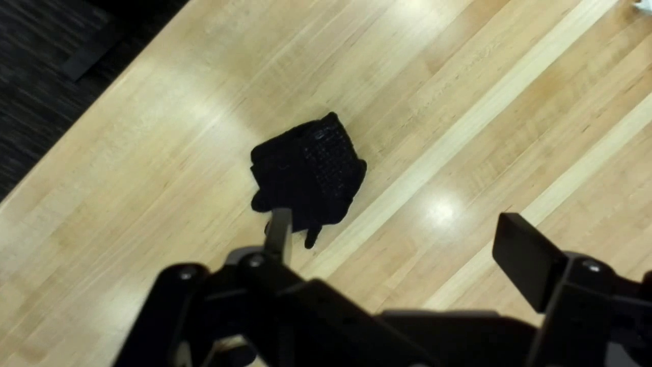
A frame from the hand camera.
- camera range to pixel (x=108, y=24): 44.9 in.
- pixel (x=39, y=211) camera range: 14.1 in.
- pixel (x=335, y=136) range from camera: 13.7 in.
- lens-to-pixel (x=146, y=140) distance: 14.0 in.
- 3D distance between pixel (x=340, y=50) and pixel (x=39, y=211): 12.9 in.
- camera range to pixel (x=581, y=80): 15.5 in.
